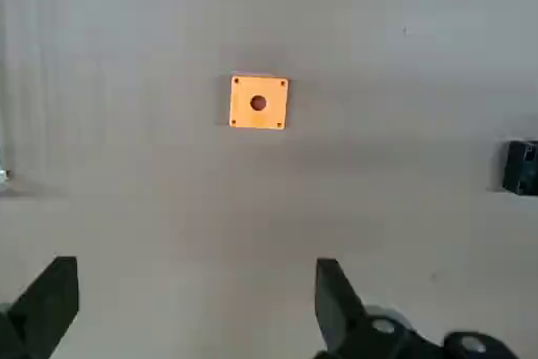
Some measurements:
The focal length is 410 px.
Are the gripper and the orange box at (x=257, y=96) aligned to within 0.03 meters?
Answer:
no
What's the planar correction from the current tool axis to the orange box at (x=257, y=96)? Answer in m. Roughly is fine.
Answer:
0.05 meters to the right / 0.05 meters up
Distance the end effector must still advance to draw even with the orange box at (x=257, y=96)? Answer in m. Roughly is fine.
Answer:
0.42 meters
